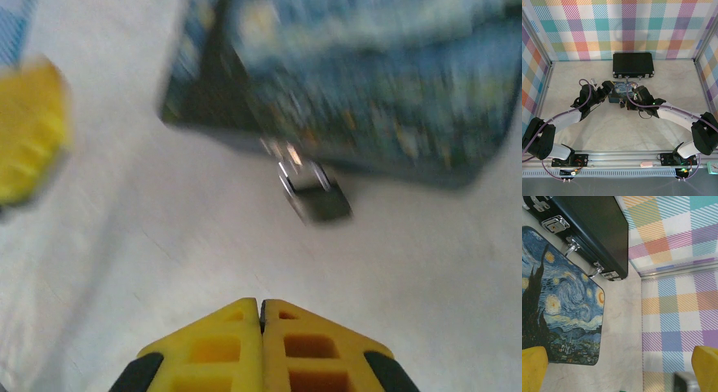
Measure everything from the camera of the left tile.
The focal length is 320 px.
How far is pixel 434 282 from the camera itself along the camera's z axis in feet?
0.562

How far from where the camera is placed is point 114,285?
307 millimetres

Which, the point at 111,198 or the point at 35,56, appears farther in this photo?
the point at 35,56

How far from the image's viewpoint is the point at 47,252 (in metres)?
0.380

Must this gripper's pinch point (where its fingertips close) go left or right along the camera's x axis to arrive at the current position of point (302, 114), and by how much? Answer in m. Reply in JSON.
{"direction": "right", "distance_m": 0.018}

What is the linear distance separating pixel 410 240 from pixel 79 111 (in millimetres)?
387

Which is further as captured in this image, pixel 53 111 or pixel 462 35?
pixel 53 111

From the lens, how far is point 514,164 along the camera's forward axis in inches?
6.30

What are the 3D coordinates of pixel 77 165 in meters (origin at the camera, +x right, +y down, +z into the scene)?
(-0.209, -0.037, 0.371)

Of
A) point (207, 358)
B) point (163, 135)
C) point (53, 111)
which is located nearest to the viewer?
point (207, 358)

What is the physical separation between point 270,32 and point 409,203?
0.394 feet

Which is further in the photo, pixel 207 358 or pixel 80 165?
pixel 80 165

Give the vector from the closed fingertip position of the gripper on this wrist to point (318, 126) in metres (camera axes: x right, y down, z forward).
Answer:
(0.025, -0.065, 0.045)

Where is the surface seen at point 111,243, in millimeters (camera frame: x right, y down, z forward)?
(-146, 47, 318)

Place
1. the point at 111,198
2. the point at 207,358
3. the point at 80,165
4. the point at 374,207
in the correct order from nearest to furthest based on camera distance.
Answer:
1. the point at 207,358
2. the point at 374,207
3. the point at 111,198
4. the point at 80,165

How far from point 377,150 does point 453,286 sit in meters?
0.096

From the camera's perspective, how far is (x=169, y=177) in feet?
0.945

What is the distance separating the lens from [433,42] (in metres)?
0.118

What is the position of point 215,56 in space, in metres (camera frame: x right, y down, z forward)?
(-0.023, -0.077, 0.175)

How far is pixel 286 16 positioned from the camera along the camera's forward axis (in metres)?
0.154

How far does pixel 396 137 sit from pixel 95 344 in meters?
0.329

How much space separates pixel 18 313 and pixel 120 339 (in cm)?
20.2

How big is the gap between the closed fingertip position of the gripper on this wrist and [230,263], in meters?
0.150

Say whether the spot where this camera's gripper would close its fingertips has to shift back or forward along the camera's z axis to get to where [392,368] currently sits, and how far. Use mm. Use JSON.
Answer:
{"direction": "back", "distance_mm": 35}

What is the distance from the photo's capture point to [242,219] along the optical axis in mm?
241

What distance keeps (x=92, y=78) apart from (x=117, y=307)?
0.880ft

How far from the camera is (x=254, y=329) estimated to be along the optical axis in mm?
73
